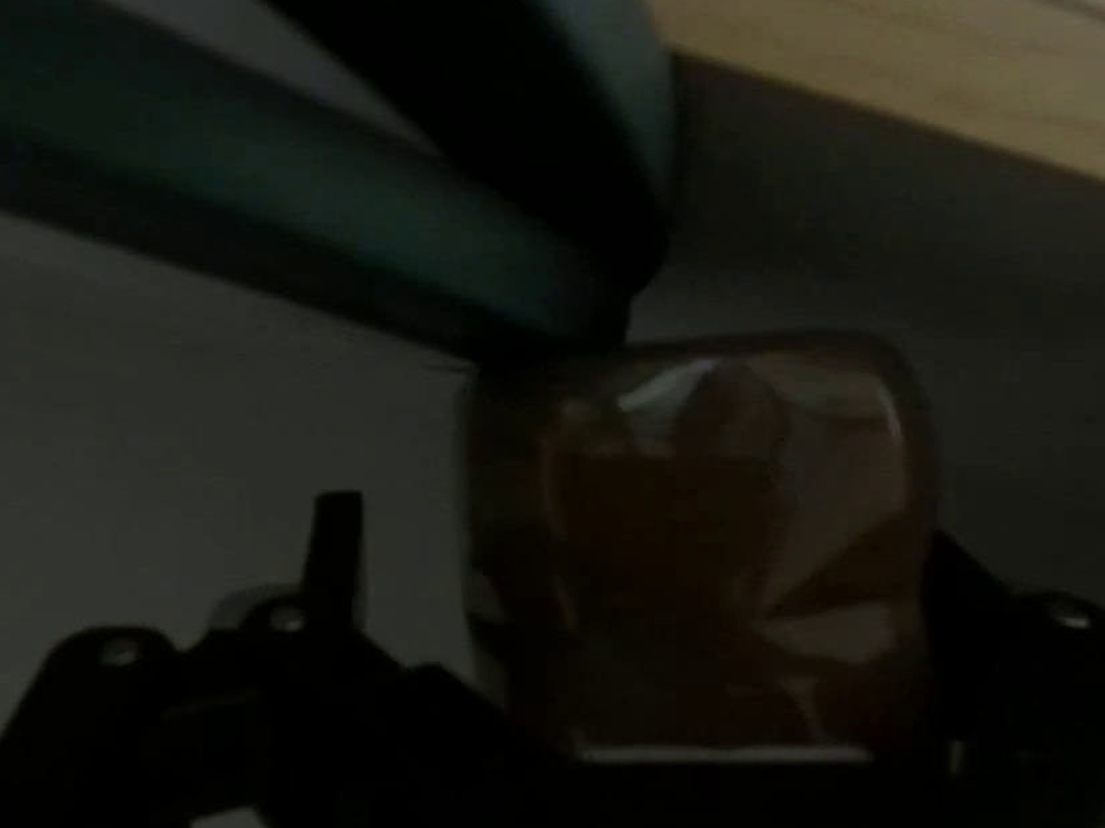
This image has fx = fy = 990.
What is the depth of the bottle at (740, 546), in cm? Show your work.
True size ≈ 6.0 cm
Endpoints: (463, 549), (928, 545)
Size in the image = √((928 - 463)² + (549 - 545)²) = 465 px
Depth = focal length × true size / size in the image = 990 × 6.0 / 465 = 12.8 cm
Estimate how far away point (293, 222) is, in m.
0.101
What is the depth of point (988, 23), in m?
0.110
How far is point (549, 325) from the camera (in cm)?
13.1
